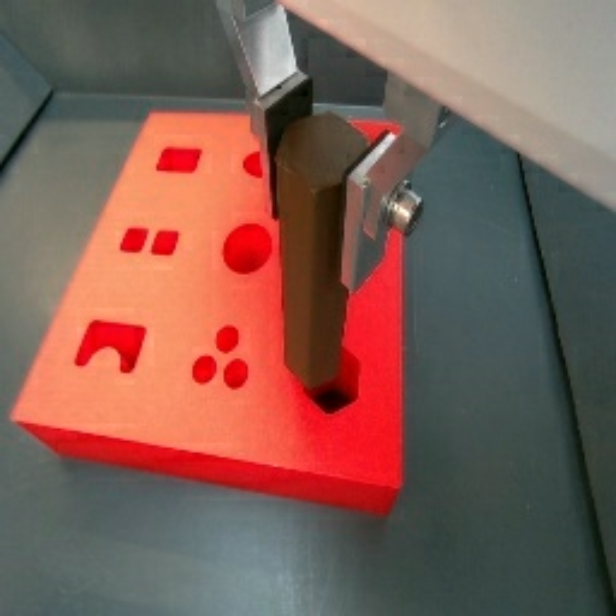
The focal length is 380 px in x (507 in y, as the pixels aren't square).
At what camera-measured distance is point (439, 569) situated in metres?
0.220

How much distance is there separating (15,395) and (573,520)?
393mm

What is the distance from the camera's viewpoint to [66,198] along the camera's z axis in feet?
1.243

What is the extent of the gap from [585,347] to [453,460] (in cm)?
11.0

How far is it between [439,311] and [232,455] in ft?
0.599

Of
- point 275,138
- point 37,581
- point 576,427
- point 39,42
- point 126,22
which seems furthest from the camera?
point 39,42

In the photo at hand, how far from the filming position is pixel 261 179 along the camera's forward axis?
11.84 inches

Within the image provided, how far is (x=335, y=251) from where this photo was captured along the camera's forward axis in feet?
0.461

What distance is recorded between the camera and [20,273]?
0.339 metres

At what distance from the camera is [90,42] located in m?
0.420

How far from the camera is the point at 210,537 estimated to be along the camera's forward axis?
0.769 feet

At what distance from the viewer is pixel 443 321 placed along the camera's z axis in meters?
0.293

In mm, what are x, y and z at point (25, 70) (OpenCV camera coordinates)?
(-330, -213, 445)

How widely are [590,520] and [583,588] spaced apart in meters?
0.031

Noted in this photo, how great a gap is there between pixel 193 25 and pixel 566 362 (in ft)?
1.342

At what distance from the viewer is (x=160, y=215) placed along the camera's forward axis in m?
0.290

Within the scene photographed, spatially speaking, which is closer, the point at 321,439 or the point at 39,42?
the point at 321,439

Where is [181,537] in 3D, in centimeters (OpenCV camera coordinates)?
(-7.5, 10.9, 23.5)

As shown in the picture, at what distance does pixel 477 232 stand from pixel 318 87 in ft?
0.671

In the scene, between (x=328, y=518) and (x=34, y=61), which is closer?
(x=328, y=518)

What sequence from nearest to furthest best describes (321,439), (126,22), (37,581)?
(321,439)
(37,581)
(126,22)

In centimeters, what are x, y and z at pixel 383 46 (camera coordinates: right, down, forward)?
(1.7, -4.0, 7.7)

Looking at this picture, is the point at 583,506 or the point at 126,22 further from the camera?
the point at 126,22
